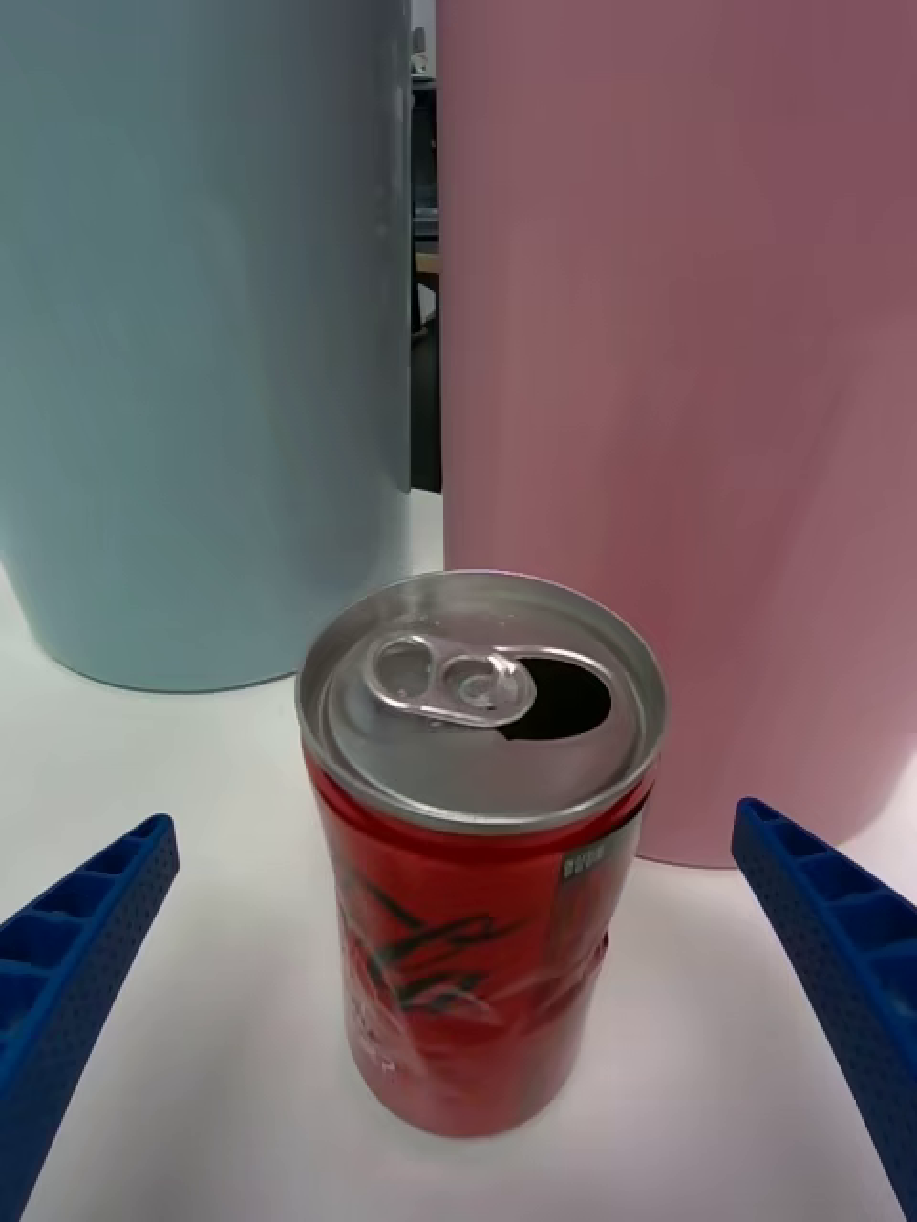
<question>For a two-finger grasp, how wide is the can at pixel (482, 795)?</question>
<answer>4.4 centimeters</answer>
